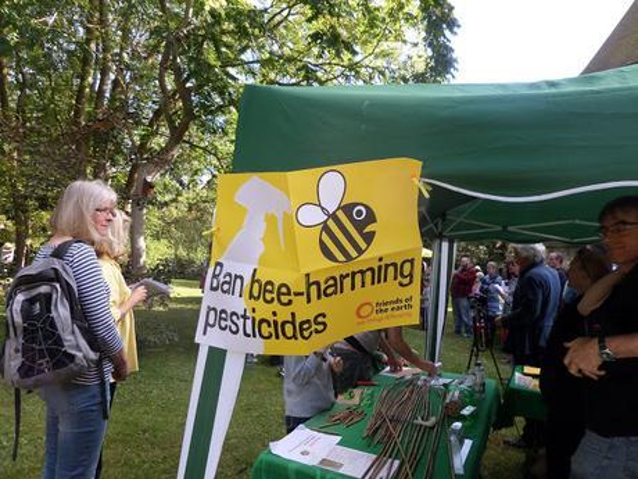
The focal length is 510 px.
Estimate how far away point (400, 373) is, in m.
3.689
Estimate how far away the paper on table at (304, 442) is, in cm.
219.1
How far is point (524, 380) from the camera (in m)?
3.865
